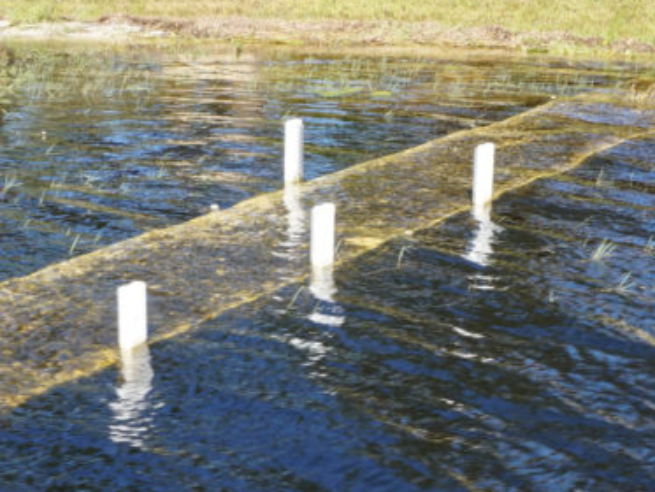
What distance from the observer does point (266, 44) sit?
26.6 m

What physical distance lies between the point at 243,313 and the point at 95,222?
3.33 m

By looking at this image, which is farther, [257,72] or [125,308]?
[257,72]

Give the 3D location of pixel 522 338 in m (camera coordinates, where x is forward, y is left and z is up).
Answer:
(10.67, -1.39, -0.67)

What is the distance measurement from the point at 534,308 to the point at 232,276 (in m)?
2.43

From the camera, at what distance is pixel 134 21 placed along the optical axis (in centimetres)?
2816

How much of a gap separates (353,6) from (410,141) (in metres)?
11.8

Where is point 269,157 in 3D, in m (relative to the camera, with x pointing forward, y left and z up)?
(16.86, 0.68, 1.02)

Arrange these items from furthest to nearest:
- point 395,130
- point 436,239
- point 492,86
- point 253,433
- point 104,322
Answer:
point 492,86
point 395,130
point 436,239
point 104,322
point 253,433

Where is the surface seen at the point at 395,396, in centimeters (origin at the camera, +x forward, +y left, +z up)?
(947, -44, -97)

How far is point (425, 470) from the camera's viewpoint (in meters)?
8.39

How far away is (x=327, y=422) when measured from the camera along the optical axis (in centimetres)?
902

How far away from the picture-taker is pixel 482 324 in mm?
10972

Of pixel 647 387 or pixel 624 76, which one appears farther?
pixel 624 76

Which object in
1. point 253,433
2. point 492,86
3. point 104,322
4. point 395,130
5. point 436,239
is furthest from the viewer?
point 492,86

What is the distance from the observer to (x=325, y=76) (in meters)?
23.0

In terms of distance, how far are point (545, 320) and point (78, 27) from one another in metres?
18.7

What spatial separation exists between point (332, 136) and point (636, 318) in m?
7.62

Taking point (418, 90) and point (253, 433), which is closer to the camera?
point (253, 433)

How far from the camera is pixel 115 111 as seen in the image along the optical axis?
64.5 ft

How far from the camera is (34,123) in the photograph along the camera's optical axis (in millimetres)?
18899

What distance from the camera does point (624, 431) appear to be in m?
9.05

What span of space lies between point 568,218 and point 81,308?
17.3 ft
